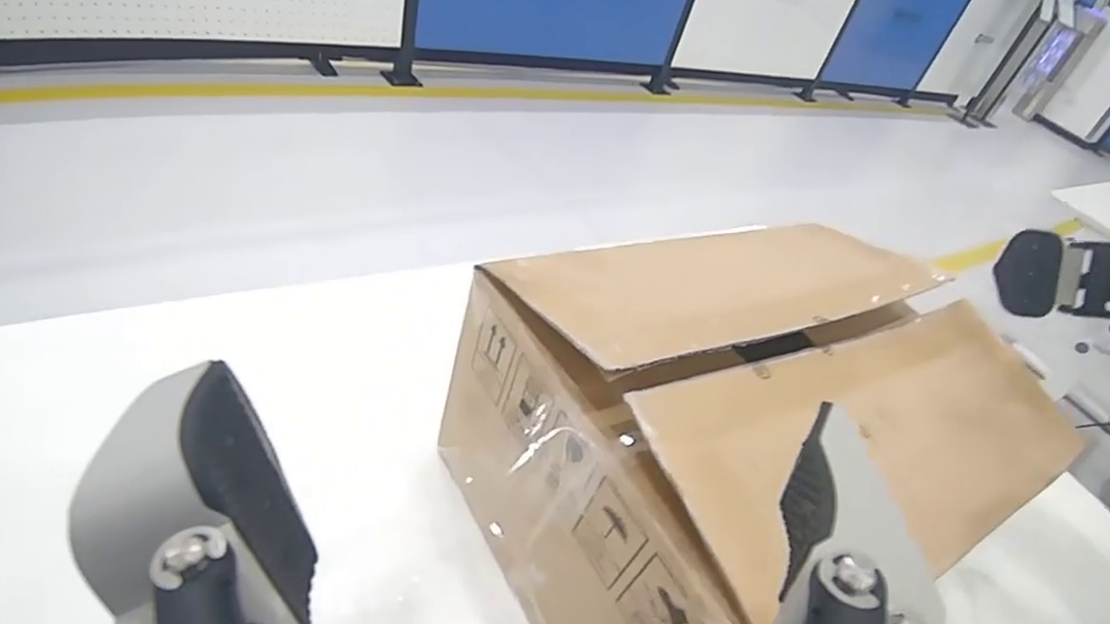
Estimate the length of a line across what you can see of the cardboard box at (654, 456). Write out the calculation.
True size: about 35.2 cm
Opposite edges: (499, 560), (931, 272)
Apparent size = sqrt((931 - 499)^2 + (560 - 272)^2) = 519 px
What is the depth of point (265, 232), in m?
1.556
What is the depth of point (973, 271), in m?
2.509
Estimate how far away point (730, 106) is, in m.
3.205
